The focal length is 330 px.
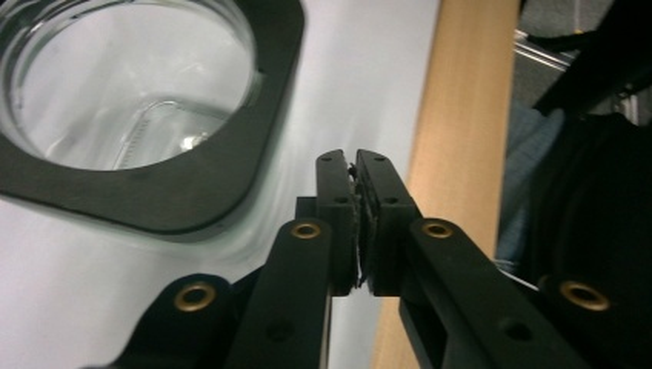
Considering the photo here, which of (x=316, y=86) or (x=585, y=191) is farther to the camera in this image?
(x=585, y=191)

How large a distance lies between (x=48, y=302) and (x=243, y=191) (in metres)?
0.12

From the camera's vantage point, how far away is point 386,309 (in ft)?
0.50

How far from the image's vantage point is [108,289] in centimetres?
13.3

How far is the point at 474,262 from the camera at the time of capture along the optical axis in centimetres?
6.2

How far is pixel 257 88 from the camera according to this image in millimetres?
78

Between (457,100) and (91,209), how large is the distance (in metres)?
0.20

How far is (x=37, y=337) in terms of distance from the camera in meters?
0.12

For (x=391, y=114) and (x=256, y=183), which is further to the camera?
(x=391, y=114)

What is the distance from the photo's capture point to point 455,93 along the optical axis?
0.21 m

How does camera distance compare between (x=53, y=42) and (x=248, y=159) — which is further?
(x=53, y=42)

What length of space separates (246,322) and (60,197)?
47 mm

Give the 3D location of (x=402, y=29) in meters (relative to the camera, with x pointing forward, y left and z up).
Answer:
(0.205, -0.047, 0.096)

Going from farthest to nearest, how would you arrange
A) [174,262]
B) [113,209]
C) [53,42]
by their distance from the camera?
[53,42] > [174,262] > [113,209]

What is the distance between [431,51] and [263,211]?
153 millimetres

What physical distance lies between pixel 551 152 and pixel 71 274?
30.9 centimetres

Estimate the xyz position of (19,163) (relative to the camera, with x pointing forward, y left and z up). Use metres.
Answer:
(0.066, 0.061, 0.004)

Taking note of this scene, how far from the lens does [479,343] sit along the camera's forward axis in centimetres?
4.7

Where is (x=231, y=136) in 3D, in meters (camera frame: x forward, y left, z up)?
(0.074, 0.021, 0.011)

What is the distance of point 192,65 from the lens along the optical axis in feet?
0.56

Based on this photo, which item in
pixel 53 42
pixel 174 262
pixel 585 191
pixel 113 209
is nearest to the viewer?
pixel 113 209

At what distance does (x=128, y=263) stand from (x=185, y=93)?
0.08m

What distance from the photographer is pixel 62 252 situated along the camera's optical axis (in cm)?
13.4
